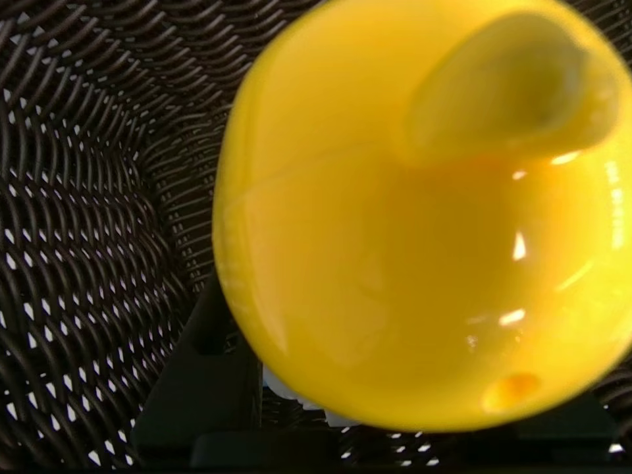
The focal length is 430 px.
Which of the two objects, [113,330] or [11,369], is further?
[113,330]

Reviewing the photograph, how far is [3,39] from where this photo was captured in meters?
0.13

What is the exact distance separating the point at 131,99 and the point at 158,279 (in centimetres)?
7.7

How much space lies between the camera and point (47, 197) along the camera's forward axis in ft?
0.47

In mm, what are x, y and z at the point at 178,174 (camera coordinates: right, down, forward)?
(-64, -29, 196)

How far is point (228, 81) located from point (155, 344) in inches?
4.50

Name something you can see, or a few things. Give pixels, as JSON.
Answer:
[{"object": "duck toy", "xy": [441, 217]}]

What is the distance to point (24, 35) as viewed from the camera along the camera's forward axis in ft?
0.43

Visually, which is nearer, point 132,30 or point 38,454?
point 38,454

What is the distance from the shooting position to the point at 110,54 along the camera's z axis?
152 mm

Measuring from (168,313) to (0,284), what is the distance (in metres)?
0.07

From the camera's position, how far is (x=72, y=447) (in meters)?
0.12

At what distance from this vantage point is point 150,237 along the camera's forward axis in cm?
18.5

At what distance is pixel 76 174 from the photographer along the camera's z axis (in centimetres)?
15.8

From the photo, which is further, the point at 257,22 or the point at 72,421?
the point at 257,22

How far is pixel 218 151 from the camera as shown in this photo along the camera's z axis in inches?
7.71

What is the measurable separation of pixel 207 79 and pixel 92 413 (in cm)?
13.5

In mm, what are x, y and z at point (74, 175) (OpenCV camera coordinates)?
(-91, -23, 158)
